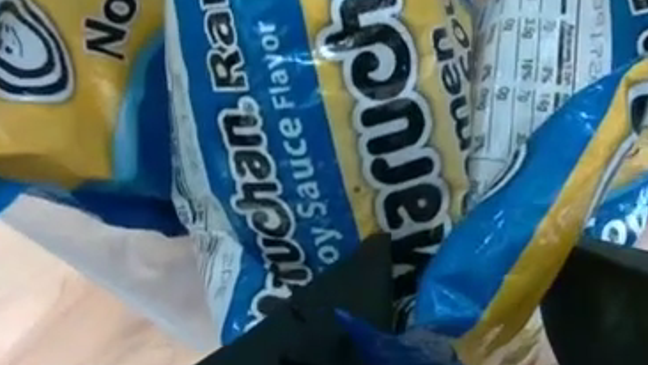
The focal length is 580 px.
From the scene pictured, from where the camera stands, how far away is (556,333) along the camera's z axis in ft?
0.293

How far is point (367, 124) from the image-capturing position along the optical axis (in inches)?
3.89

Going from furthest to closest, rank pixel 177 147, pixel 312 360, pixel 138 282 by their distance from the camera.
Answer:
pixel 138 282 → pixel 177 147 → pixel 312 360

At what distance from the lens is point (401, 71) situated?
0.322ft

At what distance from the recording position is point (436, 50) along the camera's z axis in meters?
0.101

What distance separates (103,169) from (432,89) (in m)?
0.062

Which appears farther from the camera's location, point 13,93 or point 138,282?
point 138,282

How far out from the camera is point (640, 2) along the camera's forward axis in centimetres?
9.3

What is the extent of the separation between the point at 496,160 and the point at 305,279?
42 mm

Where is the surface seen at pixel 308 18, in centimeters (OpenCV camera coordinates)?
(-0.2, -2.7, 9.5)

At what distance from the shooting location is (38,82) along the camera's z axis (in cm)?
10.4

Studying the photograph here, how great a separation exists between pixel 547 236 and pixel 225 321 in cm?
6.6

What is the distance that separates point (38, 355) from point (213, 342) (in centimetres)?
5.1

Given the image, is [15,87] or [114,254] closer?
[15,87]

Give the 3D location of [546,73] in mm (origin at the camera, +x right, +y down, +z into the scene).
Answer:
(41, -20, 101)

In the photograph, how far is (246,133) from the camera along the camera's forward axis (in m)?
0.104

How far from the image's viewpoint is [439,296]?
6.9 cm

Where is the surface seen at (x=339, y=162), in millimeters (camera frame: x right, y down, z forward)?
(3, -4, 101)

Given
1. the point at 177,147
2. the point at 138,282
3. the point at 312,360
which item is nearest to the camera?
the point at 312,360

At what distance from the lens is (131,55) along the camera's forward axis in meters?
0.122

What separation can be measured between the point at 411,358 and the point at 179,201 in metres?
0.065

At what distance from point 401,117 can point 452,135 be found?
0.034ft

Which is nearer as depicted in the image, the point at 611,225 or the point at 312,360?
the point at 312,360
